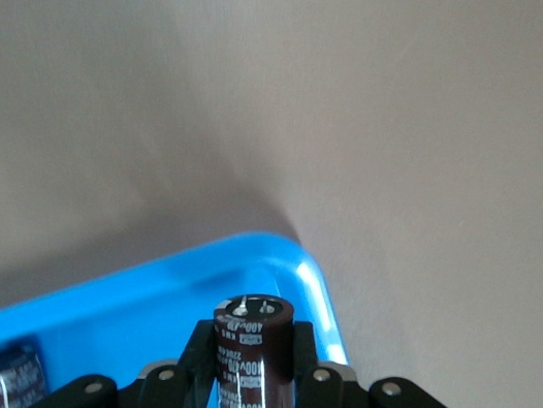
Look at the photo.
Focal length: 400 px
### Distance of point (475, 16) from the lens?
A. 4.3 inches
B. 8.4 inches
B

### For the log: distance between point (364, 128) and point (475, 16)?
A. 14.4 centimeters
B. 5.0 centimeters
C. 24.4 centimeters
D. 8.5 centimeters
D

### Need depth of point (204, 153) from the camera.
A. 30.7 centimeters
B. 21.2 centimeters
B

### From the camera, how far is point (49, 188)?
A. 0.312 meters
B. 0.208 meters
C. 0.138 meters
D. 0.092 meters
B

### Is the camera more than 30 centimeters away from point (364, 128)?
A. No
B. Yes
A

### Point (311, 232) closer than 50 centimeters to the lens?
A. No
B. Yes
B

